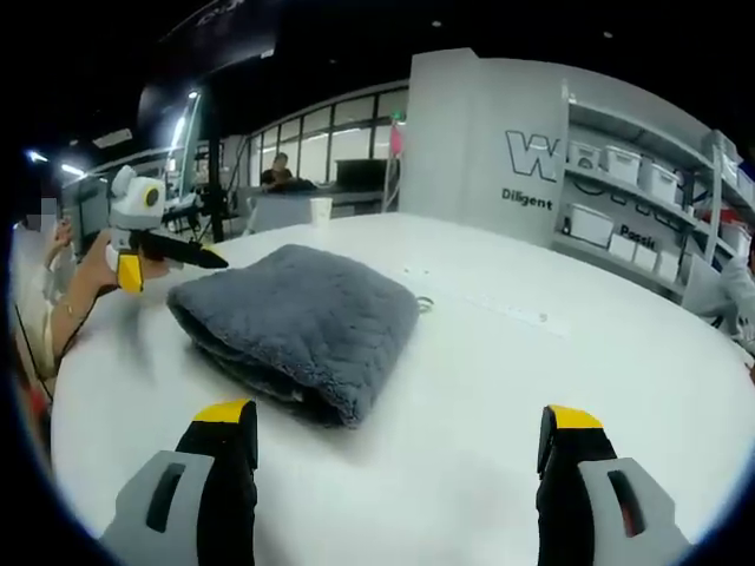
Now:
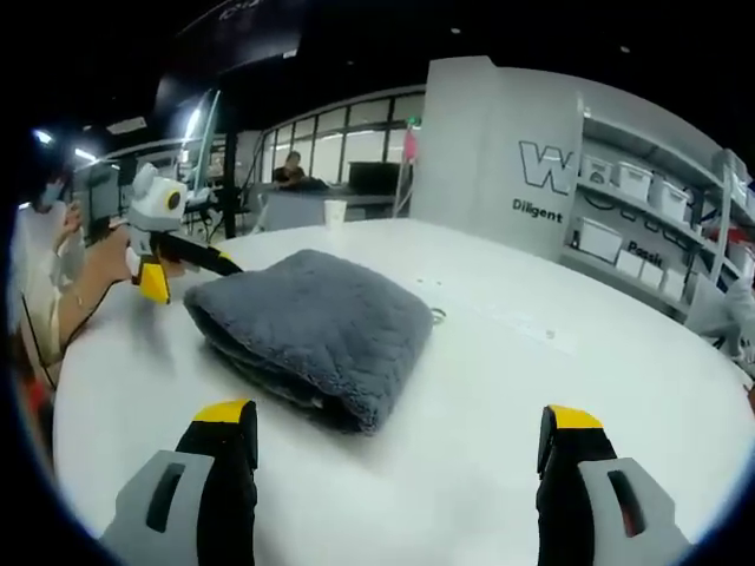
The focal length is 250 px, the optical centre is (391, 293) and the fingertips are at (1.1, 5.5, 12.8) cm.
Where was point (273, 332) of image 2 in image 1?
[248, 324]
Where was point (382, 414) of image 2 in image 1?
[364, 405]
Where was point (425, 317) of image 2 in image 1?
[410, 305]
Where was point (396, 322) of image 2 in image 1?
[378, 310]
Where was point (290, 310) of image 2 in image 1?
[270, 304]
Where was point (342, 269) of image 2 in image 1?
[323, 261]
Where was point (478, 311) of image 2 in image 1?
[467, 298]
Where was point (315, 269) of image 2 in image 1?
[295, 262]
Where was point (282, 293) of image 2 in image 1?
[263, 287]
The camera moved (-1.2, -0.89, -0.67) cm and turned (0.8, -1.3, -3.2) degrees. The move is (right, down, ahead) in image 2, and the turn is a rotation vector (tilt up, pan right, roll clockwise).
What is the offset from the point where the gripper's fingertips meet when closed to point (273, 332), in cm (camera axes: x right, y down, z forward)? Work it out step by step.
In image 1: (248, 324)
Lens distortion: too large to triangulate
Depth by eye ≈ 15.6 cm
Right of the camera ≈ -8.0 cm
Down from the camera ≈ 2.6 cm
From the fingertips = (right, down, depth) - fingertips = (-8.0, 2.6, 15.6) - (1.1, 5.5, 12.8) = (-9.1, -2.9, 2.8) cm
Between the fingers? no
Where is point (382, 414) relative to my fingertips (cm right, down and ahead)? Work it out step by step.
In image 1: (364, 405)
Lens distortion: too large to triangulate
Depth by eye ≈ 14.6 cm
Right of the camera ≈ -0.5 cm
Down from the camera ≈ 7.7 cm
From the fingertips = (right, down, depth) - fingertips = (-0.5, 7.7, 14.6) - (1.1, 5.5, 12.8) = (-1.6, 2.2, 1.8) cm
Between the fingers? no
